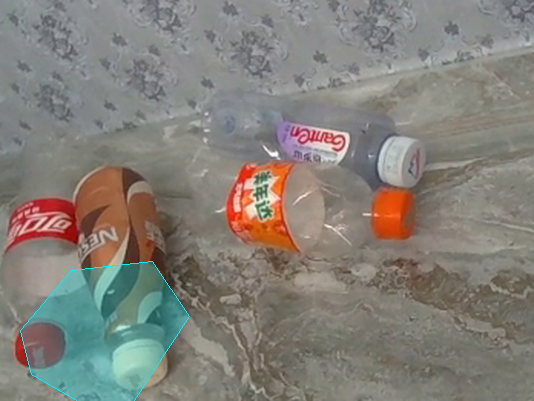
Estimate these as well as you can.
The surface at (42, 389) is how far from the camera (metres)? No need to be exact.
about 0.42 metres

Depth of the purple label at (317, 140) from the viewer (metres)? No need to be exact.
about 0.40 metres

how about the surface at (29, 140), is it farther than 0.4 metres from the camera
yes

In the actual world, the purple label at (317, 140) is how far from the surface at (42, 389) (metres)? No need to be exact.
about 0.25 metres

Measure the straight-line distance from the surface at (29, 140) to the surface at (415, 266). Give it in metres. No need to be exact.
about 0.51 metres

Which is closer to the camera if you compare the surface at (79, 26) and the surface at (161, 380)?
the surface at (161, 380)

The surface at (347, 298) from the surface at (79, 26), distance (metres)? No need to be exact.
about 0.37 metres

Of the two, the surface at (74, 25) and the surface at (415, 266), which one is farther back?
the surface at (74, 25)

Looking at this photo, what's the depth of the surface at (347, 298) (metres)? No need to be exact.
about 0.36 metres

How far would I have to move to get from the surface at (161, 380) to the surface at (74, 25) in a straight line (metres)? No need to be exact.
about 0.34 metres

